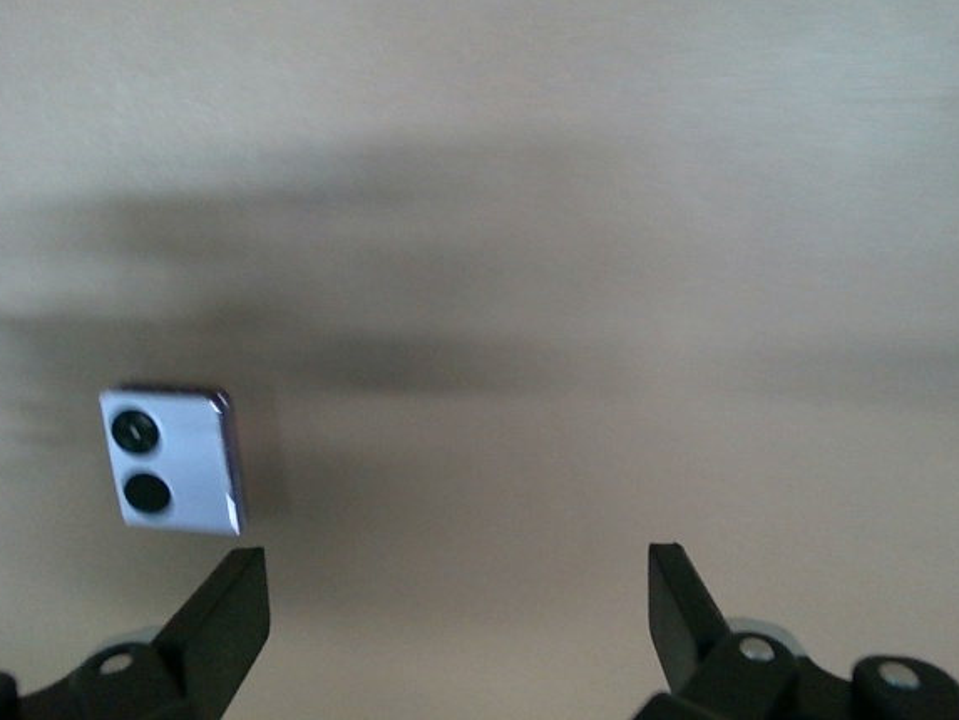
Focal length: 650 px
Query: How wide do my fingers need to spread to hold the phone?
(A) 37 mm
(B) 77 mm
Result: B
